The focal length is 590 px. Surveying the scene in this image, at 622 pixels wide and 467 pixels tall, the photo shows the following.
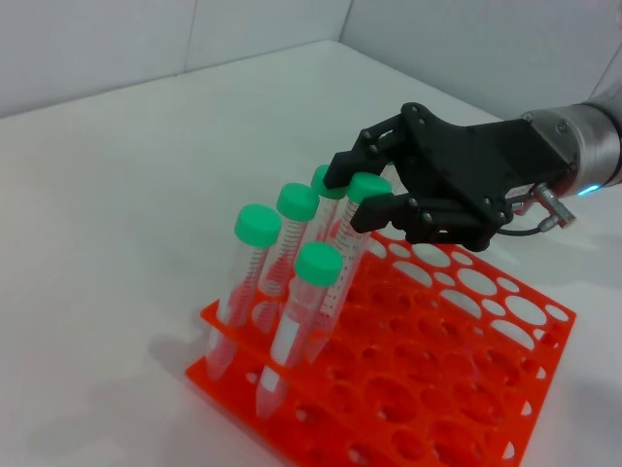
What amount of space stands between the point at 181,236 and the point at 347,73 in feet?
1.627

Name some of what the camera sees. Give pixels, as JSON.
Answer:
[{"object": "tube", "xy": [347, 254]}, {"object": "rack", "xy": [458, 393]}]

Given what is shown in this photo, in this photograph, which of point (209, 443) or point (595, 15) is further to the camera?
point (595, 15)

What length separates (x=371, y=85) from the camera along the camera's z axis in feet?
2.749

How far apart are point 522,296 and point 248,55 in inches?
19.88

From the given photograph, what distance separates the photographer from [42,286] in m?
0.357

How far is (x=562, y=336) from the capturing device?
0.392m

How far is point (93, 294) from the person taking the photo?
36.4 centimetres

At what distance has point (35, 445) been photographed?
0.277 meters

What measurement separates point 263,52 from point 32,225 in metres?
0.485

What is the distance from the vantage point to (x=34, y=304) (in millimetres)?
344

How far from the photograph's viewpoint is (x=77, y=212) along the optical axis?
421 millimetres

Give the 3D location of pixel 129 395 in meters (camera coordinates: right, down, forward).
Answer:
(-0.092, 0.084, 0.314)

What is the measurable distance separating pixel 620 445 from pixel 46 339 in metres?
0.368

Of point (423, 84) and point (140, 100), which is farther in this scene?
point (423, 84)

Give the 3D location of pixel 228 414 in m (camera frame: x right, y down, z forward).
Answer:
(-0.041, 0.097, 0.323)

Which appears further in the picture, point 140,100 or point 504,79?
point 504,79

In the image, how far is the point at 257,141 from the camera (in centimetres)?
59.5
